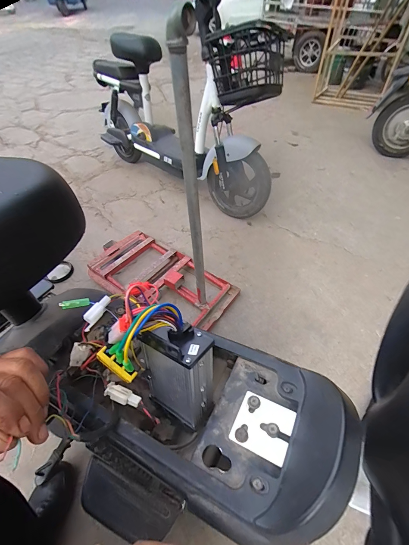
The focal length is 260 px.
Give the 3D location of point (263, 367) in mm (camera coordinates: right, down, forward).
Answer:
(69, 109, 299)

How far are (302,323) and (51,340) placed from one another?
2.876 feet

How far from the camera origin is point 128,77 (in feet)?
4.967

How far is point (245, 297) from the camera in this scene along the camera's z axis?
3.531 ft

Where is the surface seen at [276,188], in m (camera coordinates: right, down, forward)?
(0.433, -0.500, 1.579)

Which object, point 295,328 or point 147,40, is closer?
point 295,328

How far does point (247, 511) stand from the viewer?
20.5 centimetres

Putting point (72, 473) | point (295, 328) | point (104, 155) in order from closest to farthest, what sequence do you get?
point (72, 473) < point (295, 328) < point (104, 155)

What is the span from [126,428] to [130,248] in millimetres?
1024

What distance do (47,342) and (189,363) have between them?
22.8cm

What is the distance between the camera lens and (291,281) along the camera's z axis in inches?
44.52

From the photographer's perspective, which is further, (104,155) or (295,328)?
(104,155)

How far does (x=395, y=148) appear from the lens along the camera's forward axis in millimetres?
1801

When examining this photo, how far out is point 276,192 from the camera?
1546mm

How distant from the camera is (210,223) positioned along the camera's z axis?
4.539 ft

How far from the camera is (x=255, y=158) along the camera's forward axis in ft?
4.033

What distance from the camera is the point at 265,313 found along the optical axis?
1027 millimetres

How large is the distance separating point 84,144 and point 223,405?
100.64 inches

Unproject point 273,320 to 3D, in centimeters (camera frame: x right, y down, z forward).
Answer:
(26.6, 18.6, 100.9)

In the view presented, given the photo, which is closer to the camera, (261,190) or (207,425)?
(207,425)

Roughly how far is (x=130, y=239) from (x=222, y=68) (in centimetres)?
78.6

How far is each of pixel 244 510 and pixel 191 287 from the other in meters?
0.937

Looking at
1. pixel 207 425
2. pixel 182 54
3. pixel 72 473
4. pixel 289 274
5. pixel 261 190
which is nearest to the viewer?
pixel 207 425
